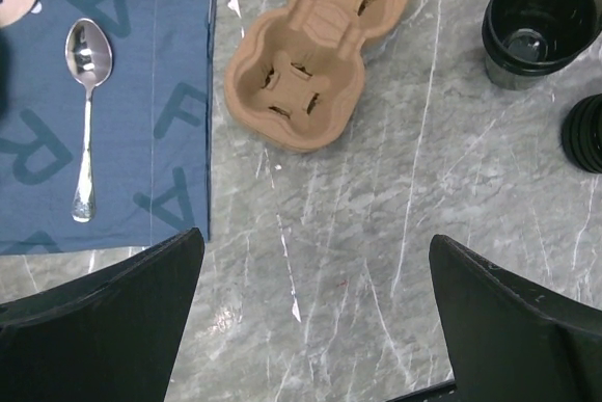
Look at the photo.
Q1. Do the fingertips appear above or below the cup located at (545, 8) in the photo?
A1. below

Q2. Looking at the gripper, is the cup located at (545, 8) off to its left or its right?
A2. right

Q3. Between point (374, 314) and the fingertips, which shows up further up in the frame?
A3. the fingertips

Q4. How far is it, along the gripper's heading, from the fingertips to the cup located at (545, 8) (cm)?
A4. approximately 28.8 cm

